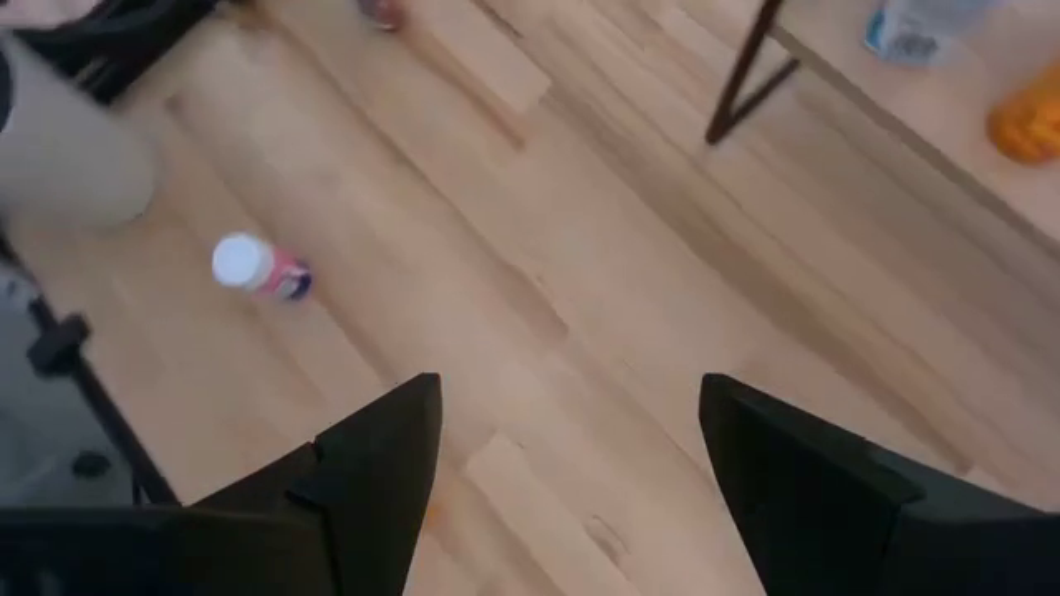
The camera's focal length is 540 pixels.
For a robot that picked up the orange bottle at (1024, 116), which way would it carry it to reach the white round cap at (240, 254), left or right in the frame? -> left
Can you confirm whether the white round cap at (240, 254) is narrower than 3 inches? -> yes
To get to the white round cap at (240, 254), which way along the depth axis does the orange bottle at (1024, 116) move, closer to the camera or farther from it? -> farther
